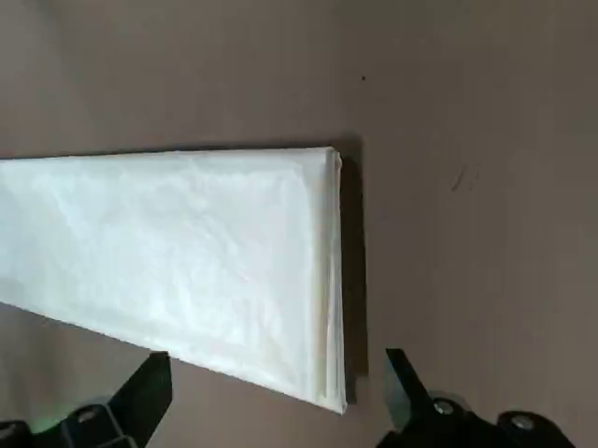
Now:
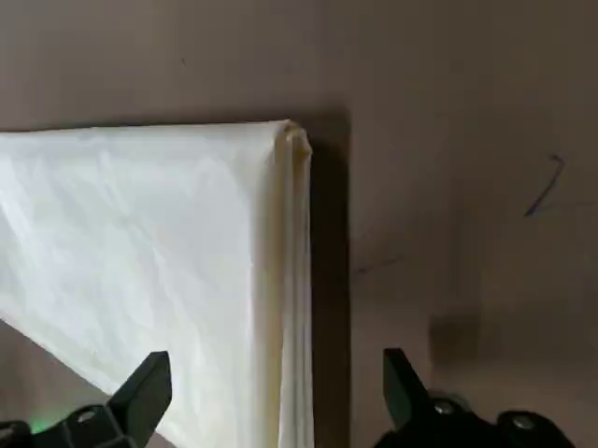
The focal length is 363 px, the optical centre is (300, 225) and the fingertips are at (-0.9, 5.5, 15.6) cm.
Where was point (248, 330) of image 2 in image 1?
[307, 282]
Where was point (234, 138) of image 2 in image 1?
[298, 158]
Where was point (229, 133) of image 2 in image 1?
[295, 154]
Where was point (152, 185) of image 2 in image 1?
[230, 186]
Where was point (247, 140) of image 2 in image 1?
[308, 159]
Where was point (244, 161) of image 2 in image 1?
[305, 172]
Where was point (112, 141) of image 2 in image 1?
[198, 158]
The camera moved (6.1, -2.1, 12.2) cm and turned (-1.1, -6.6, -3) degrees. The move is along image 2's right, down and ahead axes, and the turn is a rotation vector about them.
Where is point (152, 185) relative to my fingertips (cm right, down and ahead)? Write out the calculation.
In image 1: (230, 186)
Lens distortion: small
Corrected for the turn = (230, 186) rotated by (1.1, 6.6, 3) degrees = (275, 177)
Shift in x = 275 − 152 = 123 px
Pixels from centre = 275 − 300 = -25 px
Depth = (focal length × move right − pixels from centre × move ahead) / shift = (363 × 6.1 − (-25) × 12.2) / 123 = (2214.3 − (-305)) / 123 = 2519.3 / 123 = 20.5 cm
Right of the camera = (x − centre x) × depth / focal length = (152 − 300) × 20.5 / 363 = -8.4 cm
Down from the camera = (y − centre y) × depth / focal length = (185 − 225) × 20.5 / 363 = -2.3 cm
Offset = (right, down, depth) − fingertips = (-8.4, -2.3, 20.5) − (-0.9, 5.5, 15.6) = (-7.5, -7.8, 4.9) cm
Would the fingertips close on that exact spot? no
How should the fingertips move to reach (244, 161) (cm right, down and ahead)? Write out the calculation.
In image 1: (305, 172)
Lens distortion: small
Corrected for the turn = (305, 172) rotated by (1.1, 6.6, 3) degrees = (350, 166)
Shift in x = 350 − 244 = 106 px
Pixels from centre = 350 − 300 = 50 px
Depth = (focal length × move right − pixels from centre × move ahead) / shift = (363 × 6.1 − 50 × 12.2) / 106 = (2214.3 − 610) / 106 = 1604.3 / 106 = 15.1 cm
Right of the camera = (x − centre x) × depth / focal length = (244 − 300) × 15.1 / 363 = -2.3 cm
Down from the camera = (y − centre y) × depth / focal length = (161 − 225) × 15.1 / 363 = -2.7 cm
Offset = (right, down, depth) − fingertips = (-2.3, -2.7, 15.1) − (-0.9, 5.5, 15.6) = (-1.4, -8.2, -0.5) cm
Would the fingertips close on that exact spot? no
